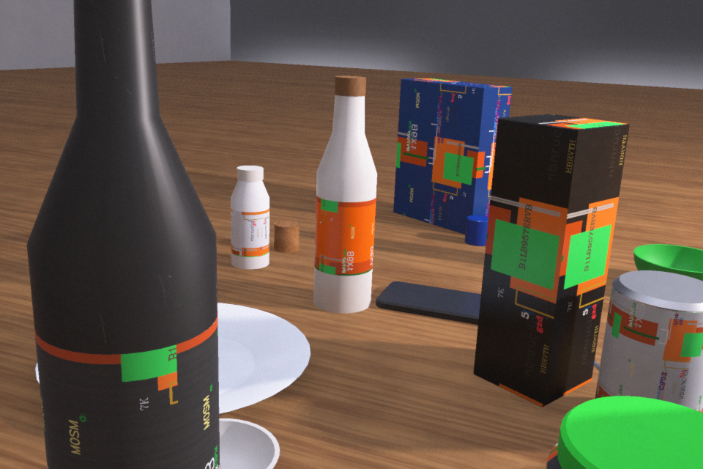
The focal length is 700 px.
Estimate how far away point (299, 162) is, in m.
1.50
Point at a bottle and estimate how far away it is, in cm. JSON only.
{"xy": [346, 207], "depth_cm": 67.8}
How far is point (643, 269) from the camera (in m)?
0.79
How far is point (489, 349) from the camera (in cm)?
57.3
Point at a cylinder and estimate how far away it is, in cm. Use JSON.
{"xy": [476, 230], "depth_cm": 94.7}
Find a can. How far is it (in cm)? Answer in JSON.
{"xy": [654, 339], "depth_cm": 47.2}
